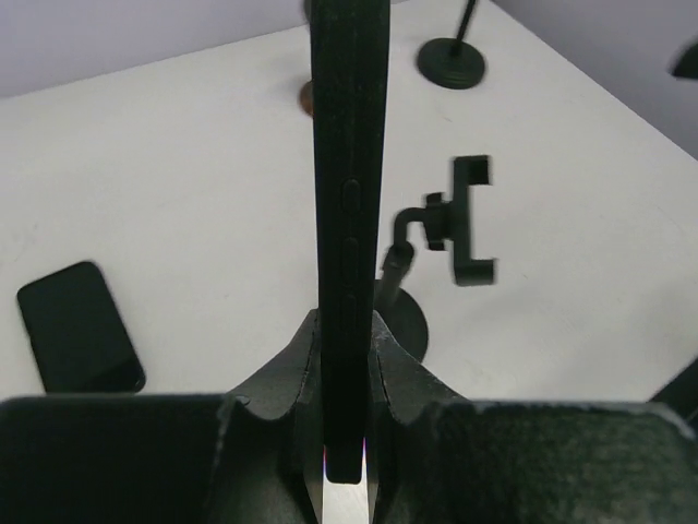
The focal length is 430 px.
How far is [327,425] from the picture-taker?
10.6 centimetres

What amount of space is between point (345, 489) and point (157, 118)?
1.614 feet

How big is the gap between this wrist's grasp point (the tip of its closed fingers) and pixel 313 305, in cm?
29.0

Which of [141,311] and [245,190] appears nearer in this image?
[141,311]

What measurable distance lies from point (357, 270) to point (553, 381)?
0.401 metres

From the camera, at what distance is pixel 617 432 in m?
0.032

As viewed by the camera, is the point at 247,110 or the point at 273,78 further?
the point at 273,78

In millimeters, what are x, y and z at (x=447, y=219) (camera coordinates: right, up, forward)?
(54, 27, 239)

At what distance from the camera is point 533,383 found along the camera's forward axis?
1.365ft

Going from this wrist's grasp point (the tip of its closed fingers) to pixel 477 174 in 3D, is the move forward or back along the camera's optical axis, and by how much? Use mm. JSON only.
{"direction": "forward", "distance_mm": 105}

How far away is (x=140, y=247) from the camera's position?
0.451 m

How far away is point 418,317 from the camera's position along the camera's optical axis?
432mm

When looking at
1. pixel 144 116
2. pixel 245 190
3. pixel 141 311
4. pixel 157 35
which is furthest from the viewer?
pixel 157 35

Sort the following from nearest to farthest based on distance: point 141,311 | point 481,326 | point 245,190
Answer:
point 141,311 → point 481,326 → point 245,190

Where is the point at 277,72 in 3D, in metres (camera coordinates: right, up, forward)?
(-0.108, 0.286, 0.622)

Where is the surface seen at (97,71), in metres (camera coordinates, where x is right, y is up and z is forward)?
(-0.348, 0.270, 0.579)

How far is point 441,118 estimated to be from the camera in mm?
604

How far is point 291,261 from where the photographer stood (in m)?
0.460

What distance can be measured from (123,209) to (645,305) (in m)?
0.593

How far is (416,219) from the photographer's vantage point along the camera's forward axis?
9.89 inches

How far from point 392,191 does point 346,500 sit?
13.33 inches

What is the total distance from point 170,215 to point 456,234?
1.170ft

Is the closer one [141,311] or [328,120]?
[328,120]

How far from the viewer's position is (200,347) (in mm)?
402

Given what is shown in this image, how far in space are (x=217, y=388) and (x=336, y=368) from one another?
1.049ft

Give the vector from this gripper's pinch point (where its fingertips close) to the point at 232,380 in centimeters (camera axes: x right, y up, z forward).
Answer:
(-10.7, -8.4, 24.0)

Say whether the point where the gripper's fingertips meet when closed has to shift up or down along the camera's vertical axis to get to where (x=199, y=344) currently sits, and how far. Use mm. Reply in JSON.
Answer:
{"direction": "down", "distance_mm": 54}
